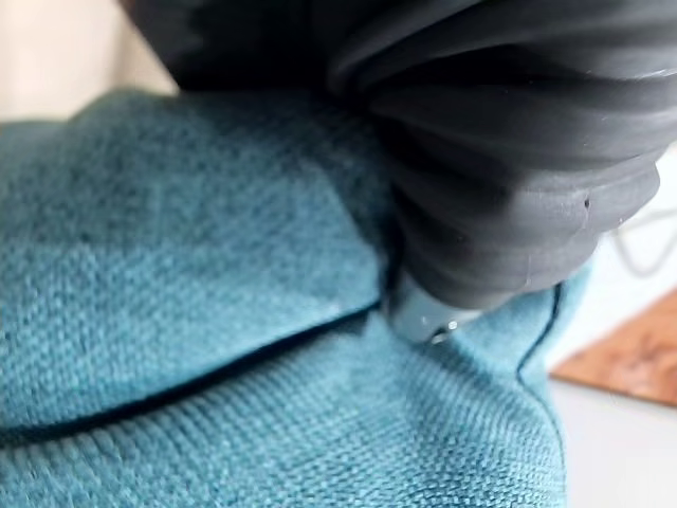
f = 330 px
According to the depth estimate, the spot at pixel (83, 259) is 6 cm from the camera.
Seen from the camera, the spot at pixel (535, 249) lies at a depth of 6 cm.
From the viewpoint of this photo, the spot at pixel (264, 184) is 7 cm away.
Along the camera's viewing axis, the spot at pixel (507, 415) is 9 cm out.
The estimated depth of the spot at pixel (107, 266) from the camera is 6 cm.
